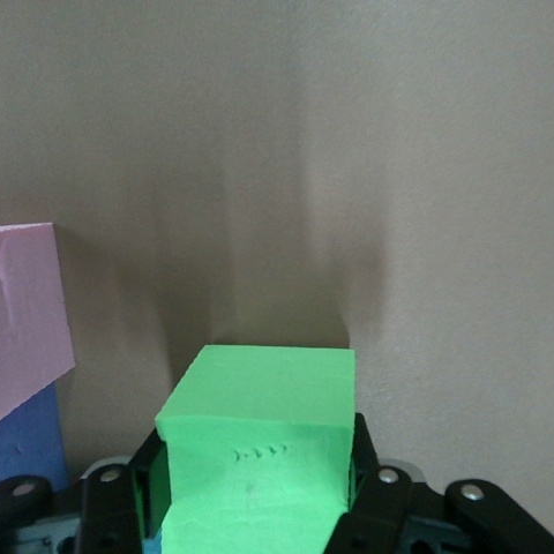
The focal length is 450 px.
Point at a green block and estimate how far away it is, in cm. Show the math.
Position in the image: (255, 424)
Edges: (169, 450), (350, 450)
Span in pixels = 350 − 169 = 181 px
True span ≈ 5.3 cm
Depth = focal length × true span ÷ span in pixels = 450 × 5.3 ÷ 181 = 13.2 cm
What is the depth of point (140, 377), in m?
0.19
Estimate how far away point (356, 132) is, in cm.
17.0
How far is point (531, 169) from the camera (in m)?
0.17
